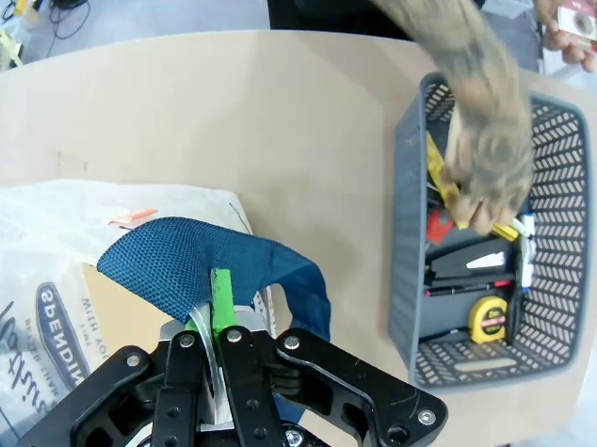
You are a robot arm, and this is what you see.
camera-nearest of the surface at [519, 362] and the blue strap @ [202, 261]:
the blue strap @ [202, 261]
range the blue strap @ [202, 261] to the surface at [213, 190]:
20.0cm
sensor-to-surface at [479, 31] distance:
16.9cm
